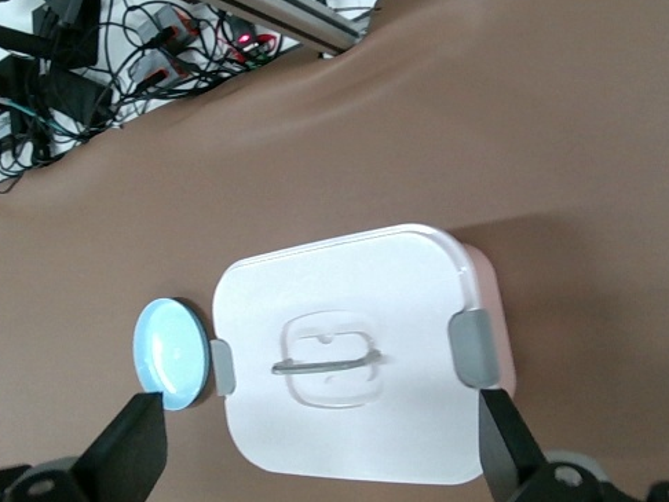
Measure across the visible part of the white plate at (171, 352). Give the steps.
Physical span ≈ 19.0 cm
Edges: (170, 299), (170, 409)
Apparent span = 409 − 299 = 110 px
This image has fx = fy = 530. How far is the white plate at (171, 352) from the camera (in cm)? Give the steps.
Depth = focal length × physical span ÷ apparent span = 530 × 19.0 ÷ 110 = 91.5 cm
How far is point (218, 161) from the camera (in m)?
0.85
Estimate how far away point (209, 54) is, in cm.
87.3
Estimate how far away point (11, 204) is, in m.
1.23
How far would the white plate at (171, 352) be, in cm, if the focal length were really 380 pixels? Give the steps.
Depth = focal length × physical span ÷ apparent span = 380 × 19.0 ÷ 110 = 65.6 cm
